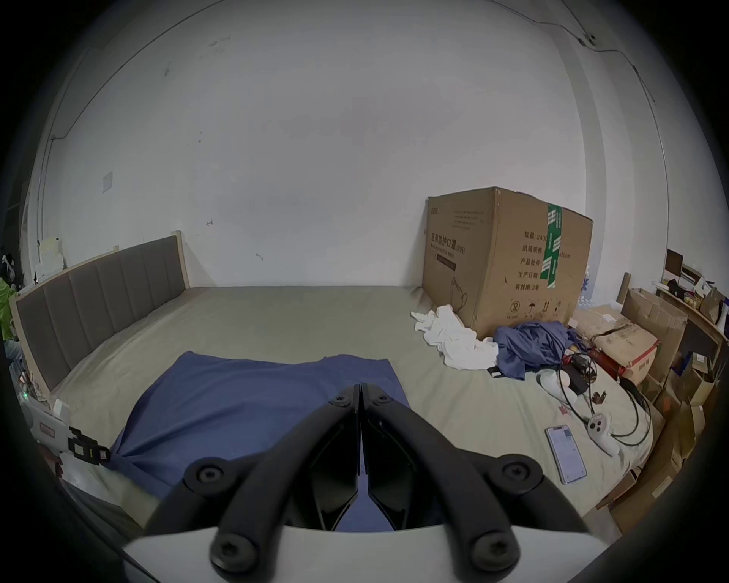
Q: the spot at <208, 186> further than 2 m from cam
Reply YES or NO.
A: NO.
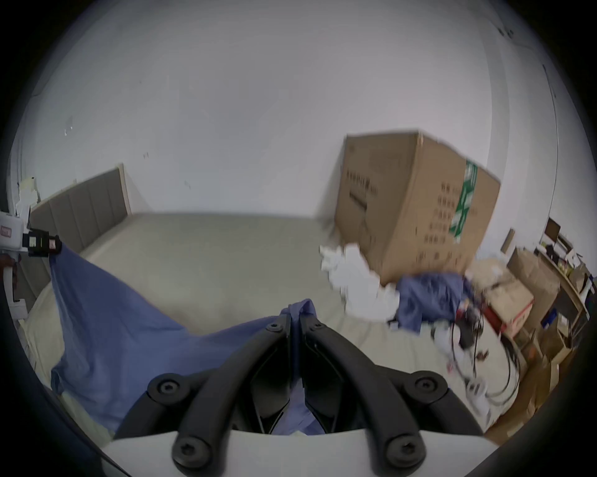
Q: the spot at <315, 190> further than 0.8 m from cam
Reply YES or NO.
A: YES.
